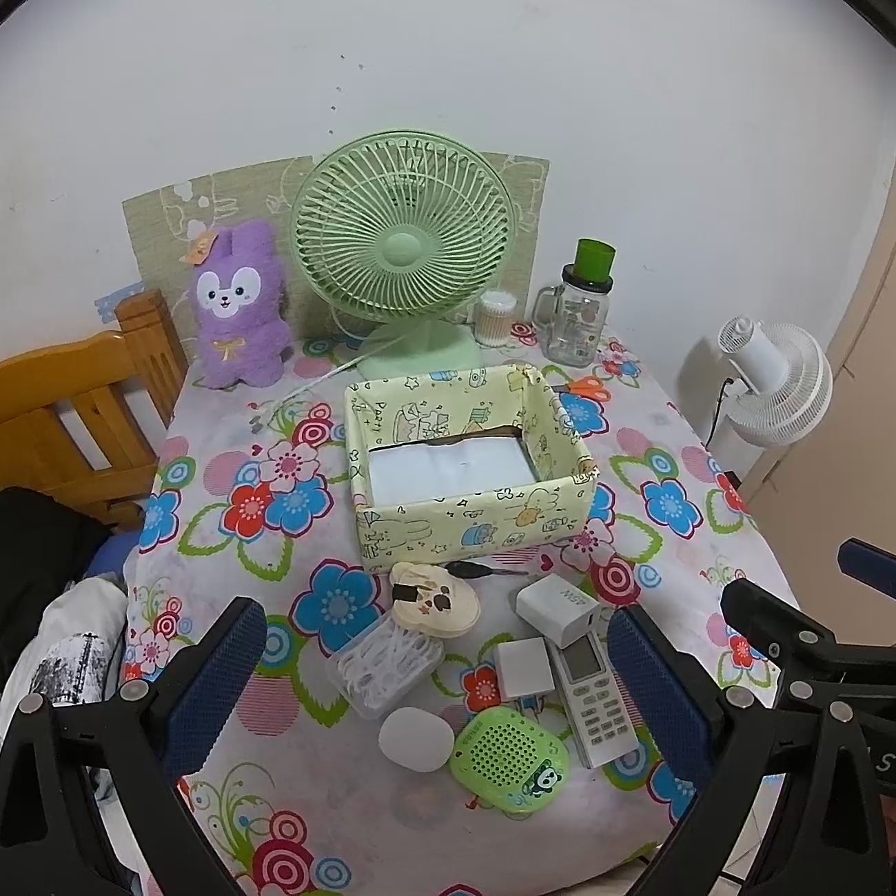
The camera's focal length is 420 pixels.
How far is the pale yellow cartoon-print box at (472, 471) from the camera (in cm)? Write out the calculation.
Real size ≈ 17.7 cm
Edges: (459, 370), (484, 555)
Apparent size = √((484 - 459)² + (555 - 370)²) = 187 px
Depth = focal length × real size / apparent size = 420 × 17.7 / 187 = 39.8 cm
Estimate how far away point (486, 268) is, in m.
0.384
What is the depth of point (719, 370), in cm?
86.8
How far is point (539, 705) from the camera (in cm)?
29.8
